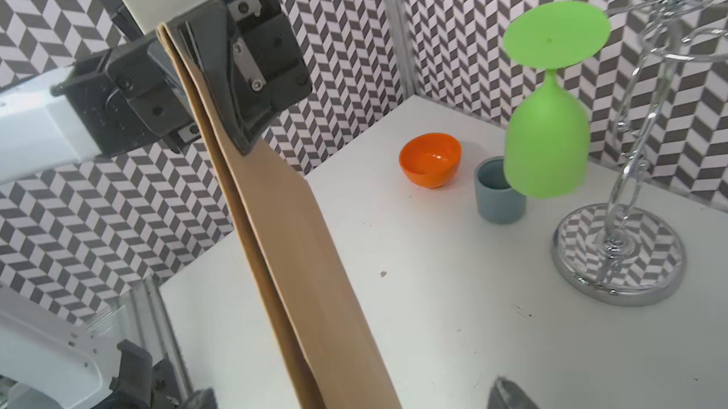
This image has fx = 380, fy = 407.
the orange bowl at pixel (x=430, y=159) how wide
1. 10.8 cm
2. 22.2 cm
1. 10.8 cm
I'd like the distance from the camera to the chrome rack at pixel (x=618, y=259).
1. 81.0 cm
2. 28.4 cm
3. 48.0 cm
3. 48.0 cm
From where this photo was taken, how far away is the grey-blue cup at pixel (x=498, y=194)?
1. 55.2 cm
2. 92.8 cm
1. 55.2 cm
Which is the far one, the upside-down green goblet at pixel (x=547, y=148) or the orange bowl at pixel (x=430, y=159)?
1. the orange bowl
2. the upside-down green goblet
1. the orange bowl
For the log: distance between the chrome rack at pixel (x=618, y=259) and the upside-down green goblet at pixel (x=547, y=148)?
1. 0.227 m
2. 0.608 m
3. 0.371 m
1. 0.227 m
